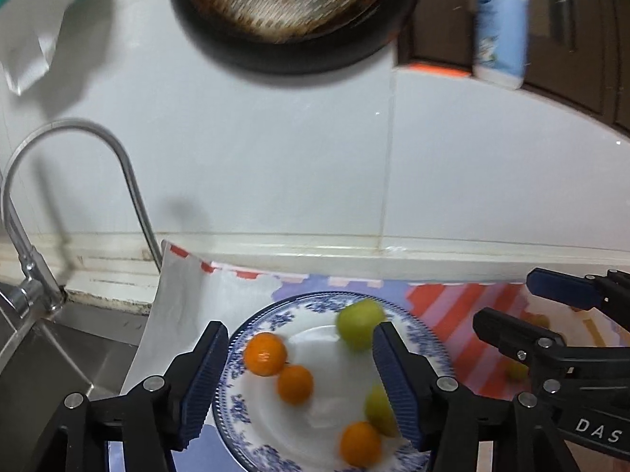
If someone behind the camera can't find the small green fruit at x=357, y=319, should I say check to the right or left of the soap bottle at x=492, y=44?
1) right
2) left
2)
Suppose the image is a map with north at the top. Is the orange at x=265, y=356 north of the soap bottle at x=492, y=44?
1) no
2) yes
1)
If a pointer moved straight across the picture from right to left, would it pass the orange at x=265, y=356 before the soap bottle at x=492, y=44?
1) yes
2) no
2)
